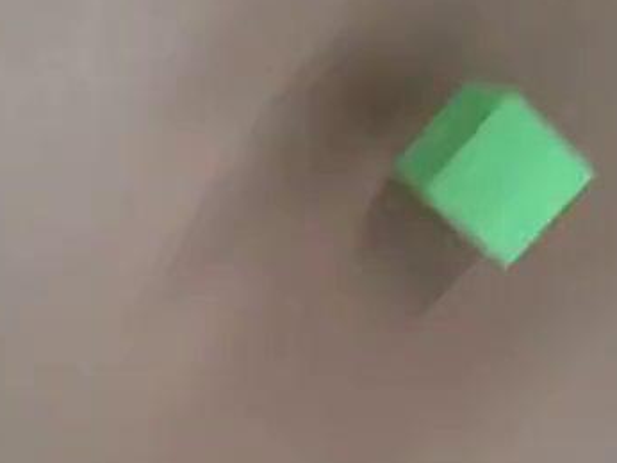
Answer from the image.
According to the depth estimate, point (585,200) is 15.3 in from the camera.
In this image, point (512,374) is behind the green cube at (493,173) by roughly 3.8 in.
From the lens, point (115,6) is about 13.1 in away.
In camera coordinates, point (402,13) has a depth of 13.7 in.
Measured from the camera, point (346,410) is 16.2 in away.
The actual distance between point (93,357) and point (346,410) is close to 5.9 in.
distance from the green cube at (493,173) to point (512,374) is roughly 6.2 in
